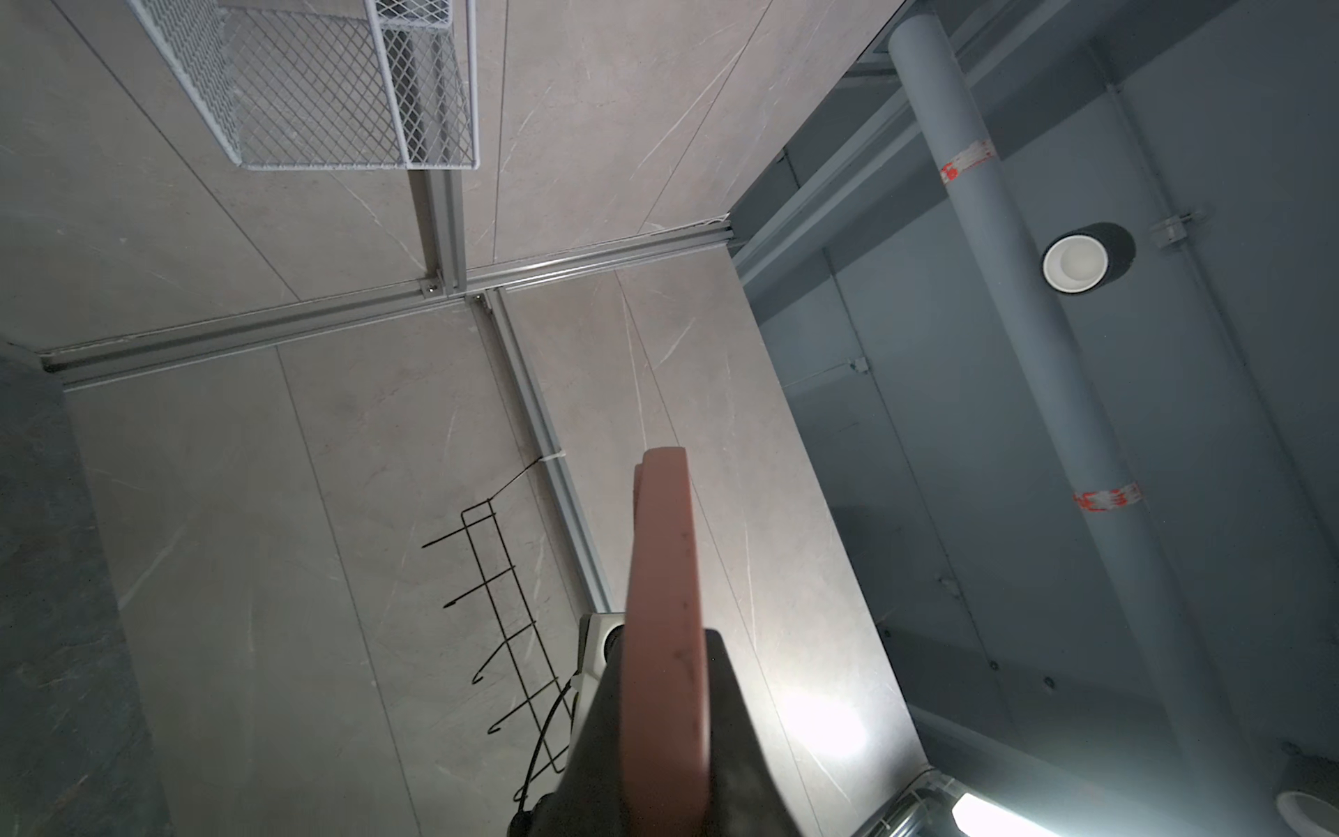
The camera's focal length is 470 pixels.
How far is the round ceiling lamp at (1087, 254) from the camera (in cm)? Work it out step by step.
Actual size ~ 16.0 cm
Opposite edges: (1077, 229), (1099, 284)
Size in the image = sqrt((1099 - 1077)**2 + (284 - 229)**2) = 59 px
Depth = focal length * actual size / size in the image = 470 * 16.0 / 59 = 127.5 cm
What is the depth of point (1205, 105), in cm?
167.1
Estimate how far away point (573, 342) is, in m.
0.794
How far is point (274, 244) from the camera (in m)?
0.507
